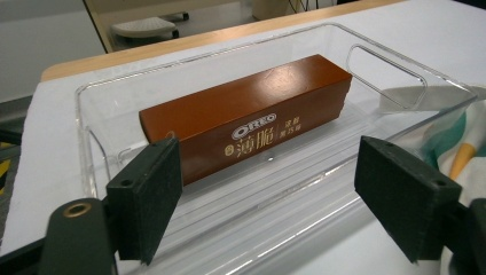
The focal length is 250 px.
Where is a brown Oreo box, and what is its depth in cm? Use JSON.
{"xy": [247, 120], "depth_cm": 19.5}
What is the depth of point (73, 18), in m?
1.061
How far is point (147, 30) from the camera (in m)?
1.615
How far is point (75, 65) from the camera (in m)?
0.402
